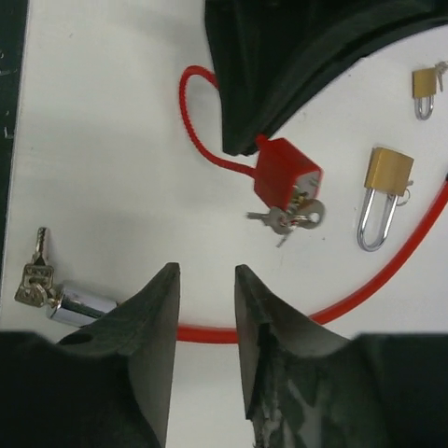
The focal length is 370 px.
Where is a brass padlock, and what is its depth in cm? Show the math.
Pixel: (388, 172)
Edge pixels: (371, 251), (395, 151)
Size in pixels = √((395 − 371)² + (251 − 151)²) = 103 px
True size ≈ 11.5 cm
Depth = focal length × true size / size in pixels = 370 × 11.5 / 103 = 41.3 cm
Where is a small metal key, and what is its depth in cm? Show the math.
Pixel: (34, 291)
Edge pixels: (28, 263), (53, 271)
Size in pixels = √((53 − 28)² + (271 − 263)²) = 26 px
True size ≈ 1.6 cm
Depth = focal length × true size / size in pixels = 370 × 1.6 / 26 = 22.8 cm
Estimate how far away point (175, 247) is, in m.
0.293
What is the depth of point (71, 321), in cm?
23.7
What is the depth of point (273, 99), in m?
0.168
